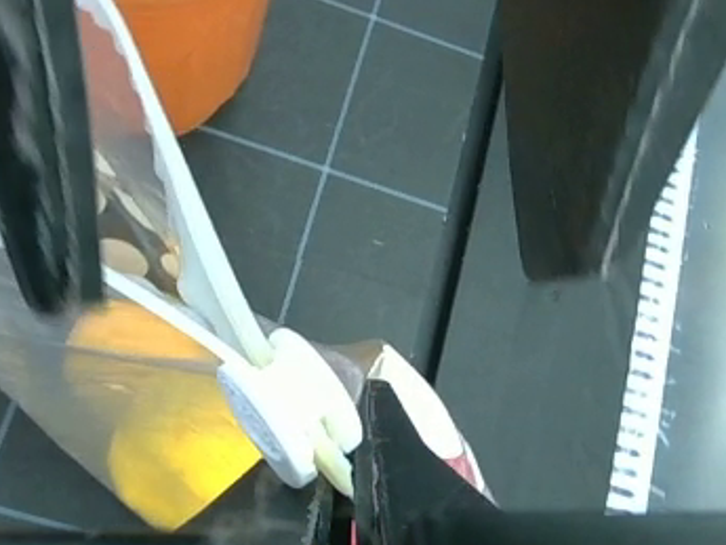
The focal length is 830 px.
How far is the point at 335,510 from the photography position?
0.293 ft

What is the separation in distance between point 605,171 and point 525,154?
0.016m

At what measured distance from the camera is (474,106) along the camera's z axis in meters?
0.488

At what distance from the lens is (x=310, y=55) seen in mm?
474

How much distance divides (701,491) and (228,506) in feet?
1.358

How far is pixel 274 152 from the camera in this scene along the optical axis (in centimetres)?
45.0

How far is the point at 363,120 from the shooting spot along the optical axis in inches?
18.43

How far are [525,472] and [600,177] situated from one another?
0.368 metres

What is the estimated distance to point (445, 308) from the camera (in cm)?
44.6

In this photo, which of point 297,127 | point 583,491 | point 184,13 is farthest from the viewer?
point 297,127

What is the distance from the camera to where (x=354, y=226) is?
447 millimetres

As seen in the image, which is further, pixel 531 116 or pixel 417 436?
pixel 417 436

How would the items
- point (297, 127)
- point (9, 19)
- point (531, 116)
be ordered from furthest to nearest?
point (297, 127) > point (531, 116) > point (9, 19)

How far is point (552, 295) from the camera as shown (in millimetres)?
457

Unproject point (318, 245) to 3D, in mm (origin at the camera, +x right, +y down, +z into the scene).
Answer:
(-23, -14, 440)

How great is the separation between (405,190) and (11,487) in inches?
9.77

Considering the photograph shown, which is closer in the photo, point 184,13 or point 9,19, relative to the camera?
point 9,19

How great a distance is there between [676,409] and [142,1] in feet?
1.130

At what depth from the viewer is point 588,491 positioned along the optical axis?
1.399 feet

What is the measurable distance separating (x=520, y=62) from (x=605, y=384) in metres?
0.383

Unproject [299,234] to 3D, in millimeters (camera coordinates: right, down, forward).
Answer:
(-33, -20, 440)

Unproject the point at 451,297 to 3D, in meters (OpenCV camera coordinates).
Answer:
(0.048, 0.014, 0.448)

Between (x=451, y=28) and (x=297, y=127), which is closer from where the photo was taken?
(x=297, y=127)
